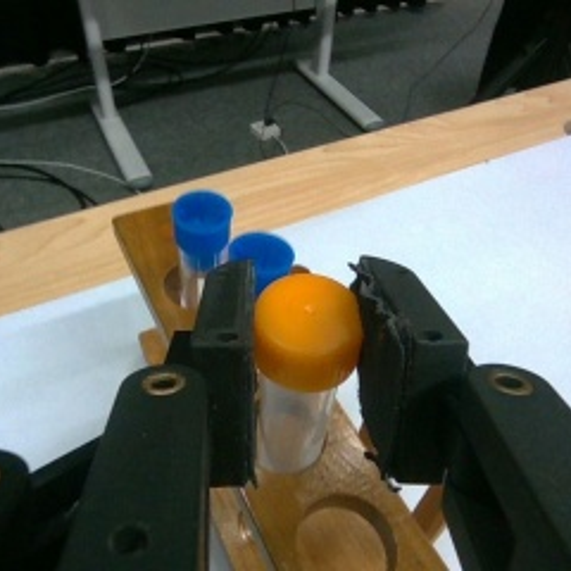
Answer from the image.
Query: Depth reading at the orange cap at 308,327?
Result: ~9.2 centimetres.
Query: Tell me the distance from the camera to the smooth blue plastic cap at 203,208.
Result: ~14.5 centimetres.
Query: How much is the distance from the smooth blue plastic cap at 203,208 to the orange cap at 308,327?
Result: ~6.5 centimetres.
Query: What's the actual width across the smooth blue plastic cap at 203,208?
Result: ~1.5 centimetres.
